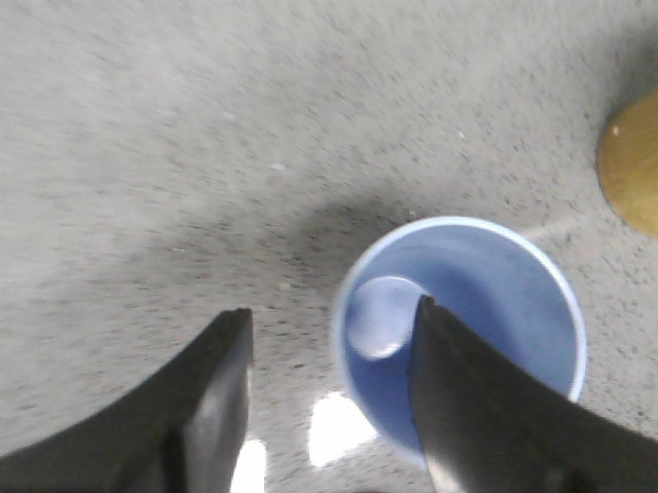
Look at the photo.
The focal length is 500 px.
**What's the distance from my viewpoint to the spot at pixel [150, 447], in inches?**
2.6in

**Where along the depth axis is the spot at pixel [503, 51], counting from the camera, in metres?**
0.278m

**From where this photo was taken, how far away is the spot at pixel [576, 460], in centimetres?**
6.2cm

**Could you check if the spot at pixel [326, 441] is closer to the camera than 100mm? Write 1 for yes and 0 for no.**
0

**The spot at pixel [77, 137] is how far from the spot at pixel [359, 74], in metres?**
0.147m

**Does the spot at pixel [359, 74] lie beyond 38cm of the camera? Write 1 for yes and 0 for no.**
0

